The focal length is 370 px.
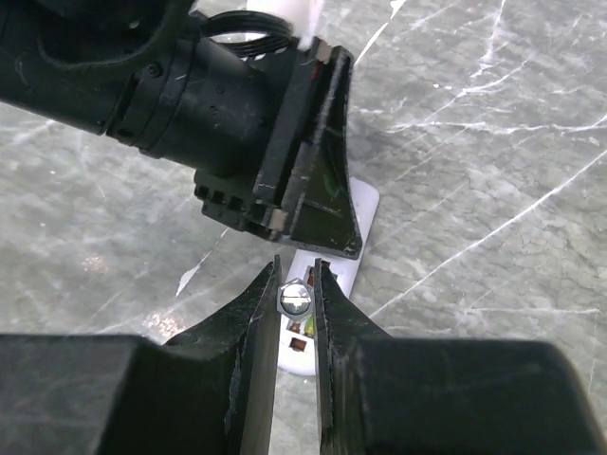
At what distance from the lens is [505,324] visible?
26.1 cm

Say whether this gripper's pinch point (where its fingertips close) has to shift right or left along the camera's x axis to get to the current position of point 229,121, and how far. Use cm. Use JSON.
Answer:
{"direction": "left", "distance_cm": 2.9}

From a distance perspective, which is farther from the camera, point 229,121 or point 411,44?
point 411,44

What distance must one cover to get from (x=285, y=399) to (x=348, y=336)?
0.20 m

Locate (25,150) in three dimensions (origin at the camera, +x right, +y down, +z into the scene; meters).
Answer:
(-0.239, -0.063, 0.309)

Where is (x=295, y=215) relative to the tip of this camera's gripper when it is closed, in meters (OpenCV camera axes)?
(-0.002, -0.023, 0.025)

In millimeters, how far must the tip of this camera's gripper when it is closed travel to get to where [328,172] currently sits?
71

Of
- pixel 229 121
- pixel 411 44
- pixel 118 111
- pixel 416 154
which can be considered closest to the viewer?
pixel 118 111

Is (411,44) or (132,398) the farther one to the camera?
(411,44)

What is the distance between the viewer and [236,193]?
0.18 m

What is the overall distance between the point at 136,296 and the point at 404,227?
20.6 centimetres

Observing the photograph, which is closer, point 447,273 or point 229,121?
point 229,121

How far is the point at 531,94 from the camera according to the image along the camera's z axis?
308 mm

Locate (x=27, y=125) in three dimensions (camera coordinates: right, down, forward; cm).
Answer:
(-24.3, -8.6, 31.5)

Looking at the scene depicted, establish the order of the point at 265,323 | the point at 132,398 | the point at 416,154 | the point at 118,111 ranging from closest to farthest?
the point at 132,398 < the point at 265,323 < the point at 118,111 < the point at 416,154

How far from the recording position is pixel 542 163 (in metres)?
0.29

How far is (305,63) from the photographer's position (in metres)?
0.16

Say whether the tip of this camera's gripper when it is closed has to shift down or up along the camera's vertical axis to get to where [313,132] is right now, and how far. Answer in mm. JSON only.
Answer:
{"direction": "up", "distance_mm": 62}

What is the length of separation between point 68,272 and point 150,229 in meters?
0.07

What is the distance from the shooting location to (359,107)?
30.9 cm

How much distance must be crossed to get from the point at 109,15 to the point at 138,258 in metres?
0.21

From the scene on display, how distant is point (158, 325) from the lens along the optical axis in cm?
26.8

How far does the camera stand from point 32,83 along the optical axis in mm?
120

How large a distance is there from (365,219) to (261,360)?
201 millimetres

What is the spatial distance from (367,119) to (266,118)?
16.0 cm

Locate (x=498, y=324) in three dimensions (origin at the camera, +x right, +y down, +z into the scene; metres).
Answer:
(0.132, 0.070, 0.261)

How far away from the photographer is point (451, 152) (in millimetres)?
296
